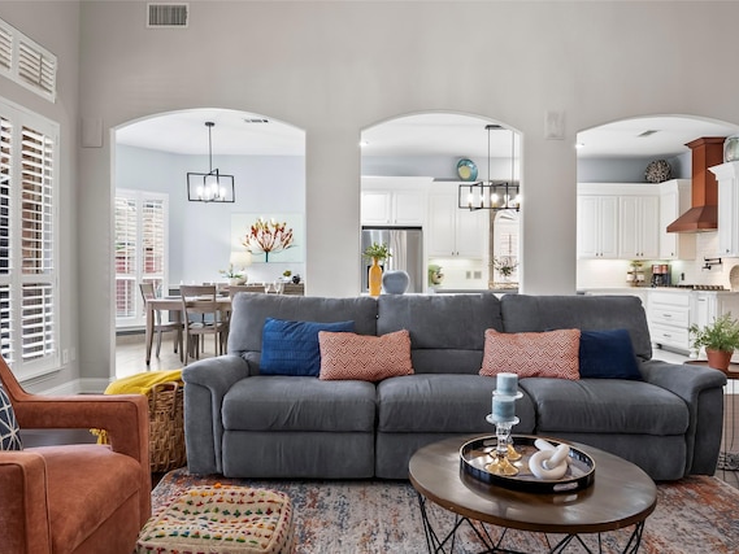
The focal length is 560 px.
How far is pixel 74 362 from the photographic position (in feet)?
15.7

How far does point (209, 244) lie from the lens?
925cm

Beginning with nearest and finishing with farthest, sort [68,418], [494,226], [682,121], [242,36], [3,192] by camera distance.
[68,418], [3,192], [242,36], [682,121], [494,226]

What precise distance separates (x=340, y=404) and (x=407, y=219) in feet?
19.8

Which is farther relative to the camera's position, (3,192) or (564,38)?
(564,38)

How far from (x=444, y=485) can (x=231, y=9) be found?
438 centimetres

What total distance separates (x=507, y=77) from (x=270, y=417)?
350 cm

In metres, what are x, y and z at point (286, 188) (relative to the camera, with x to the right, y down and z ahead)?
(-1.37, -1.45, 9.30)

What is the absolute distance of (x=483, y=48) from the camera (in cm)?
477

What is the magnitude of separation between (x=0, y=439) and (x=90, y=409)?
12.8 inches

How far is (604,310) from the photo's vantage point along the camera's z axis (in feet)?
12.0

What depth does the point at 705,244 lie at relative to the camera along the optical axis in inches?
313

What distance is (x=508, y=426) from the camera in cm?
199

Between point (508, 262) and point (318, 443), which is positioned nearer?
point (318, 443)

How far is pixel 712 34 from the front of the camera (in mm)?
4791

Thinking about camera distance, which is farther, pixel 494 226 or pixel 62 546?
pixel 494 226

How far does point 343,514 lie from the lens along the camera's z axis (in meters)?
2.58

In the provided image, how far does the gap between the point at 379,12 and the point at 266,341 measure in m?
3.03

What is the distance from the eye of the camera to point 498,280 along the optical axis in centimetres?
903

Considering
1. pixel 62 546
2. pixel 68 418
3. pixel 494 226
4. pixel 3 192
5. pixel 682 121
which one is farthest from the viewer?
pixel 494 226

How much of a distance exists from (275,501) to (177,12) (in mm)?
4299

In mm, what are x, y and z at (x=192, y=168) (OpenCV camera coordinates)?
(-2863, -1769, 9178)

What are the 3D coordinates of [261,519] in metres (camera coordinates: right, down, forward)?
(-0.36, 0.82, 1.90)
